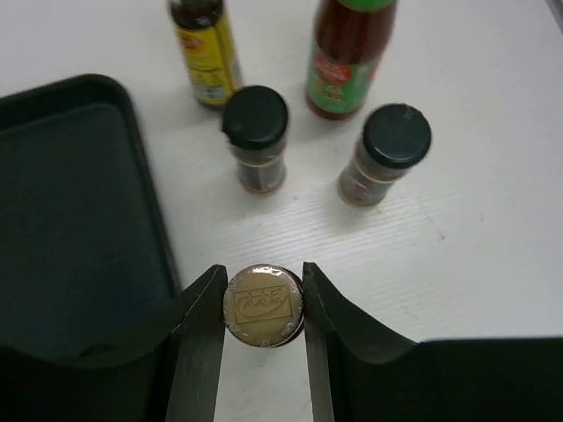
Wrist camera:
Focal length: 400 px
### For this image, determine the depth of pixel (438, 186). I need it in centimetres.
33.3

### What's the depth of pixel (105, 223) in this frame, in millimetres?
321

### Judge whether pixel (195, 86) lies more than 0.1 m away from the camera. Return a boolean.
True

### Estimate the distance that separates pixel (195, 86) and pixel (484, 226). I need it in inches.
10.3

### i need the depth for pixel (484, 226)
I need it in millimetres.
324

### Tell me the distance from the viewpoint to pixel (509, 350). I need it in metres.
0.033

